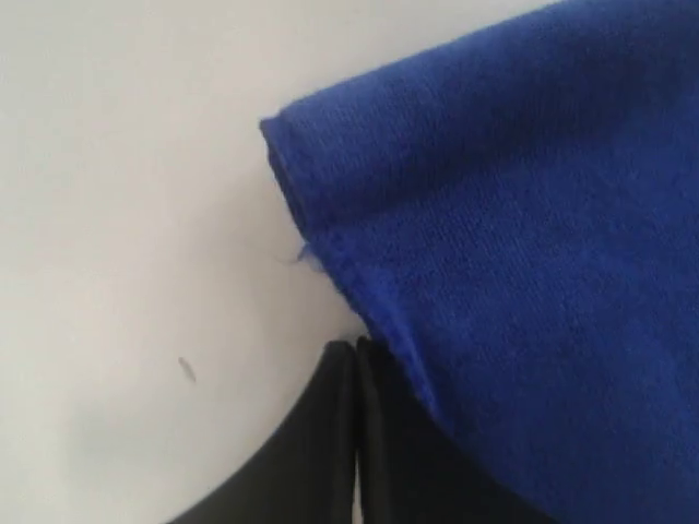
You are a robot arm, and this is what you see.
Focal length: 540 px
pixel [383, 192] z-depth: 4 inches
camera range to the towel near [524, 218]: 5 inches
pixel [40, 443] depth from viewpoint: 5 inches
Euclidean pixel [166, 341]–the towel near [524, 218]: 3 inches
